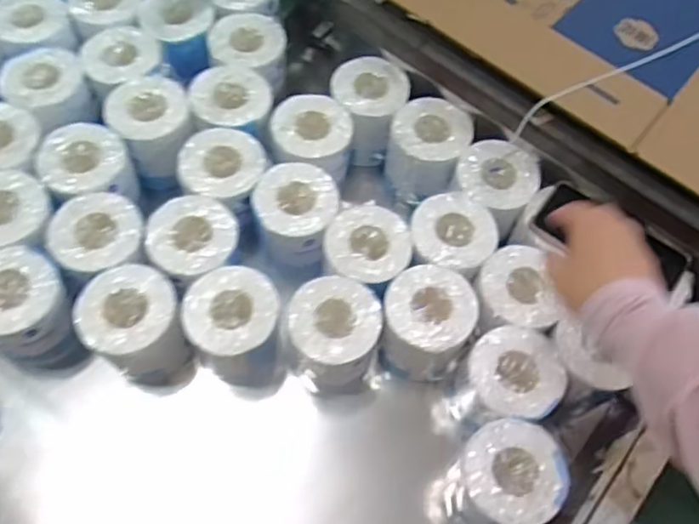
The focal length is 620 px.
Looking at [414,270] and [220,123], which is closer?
[414,270]

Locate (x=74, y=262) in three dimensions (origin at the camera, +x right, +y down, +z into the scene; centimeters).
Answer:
(-28.9, 0.0, 65.1)

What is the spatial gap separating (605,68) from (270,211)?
43.0 cm

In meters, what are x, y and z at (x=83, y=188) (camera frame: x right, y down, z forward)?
(-0.304, -0.084, 0.707)

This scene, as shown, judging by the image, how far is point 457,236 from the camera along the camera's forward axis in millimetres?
702

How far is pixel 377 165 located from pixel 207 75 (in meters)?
0.252

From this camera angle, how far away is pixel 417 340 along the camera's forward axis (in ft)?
2.081

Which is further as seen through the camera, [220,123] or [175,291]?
[220,123]

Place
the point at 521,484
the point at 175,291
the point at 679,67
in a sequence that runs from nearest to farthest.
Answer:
the point at 521,484 < the point at 175,291 < the point at 679,67

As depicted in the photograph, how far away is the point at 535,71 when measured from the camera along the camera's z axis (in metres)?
0.735

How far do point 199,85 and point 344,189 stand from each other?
24.7 cm

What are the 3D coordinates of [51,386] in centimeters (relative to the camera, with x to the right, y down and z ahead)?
(-35.2, 14.7, 73.2)

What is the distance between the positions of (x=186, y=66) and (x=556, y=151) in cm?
48.4

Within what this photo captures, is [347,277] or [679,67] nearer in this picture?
[347,277]

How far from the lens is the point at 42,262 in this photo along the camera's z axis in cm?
66.0

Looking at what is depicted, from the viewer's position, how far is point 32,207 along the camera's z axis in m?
0.690

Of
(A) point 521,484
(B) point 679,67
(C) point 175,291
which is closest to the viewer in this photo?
(A) point 521,484

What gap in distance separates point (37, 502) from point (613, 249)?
0.679 metres

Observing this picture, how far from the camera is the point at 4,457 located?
2.310 feet

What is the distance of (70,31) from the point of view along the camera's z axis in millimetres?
811

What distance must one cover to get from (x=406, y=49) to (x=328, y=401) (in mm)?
452

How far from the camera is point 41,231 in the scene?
679 mm

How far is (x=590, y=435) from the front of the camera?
2.324ft
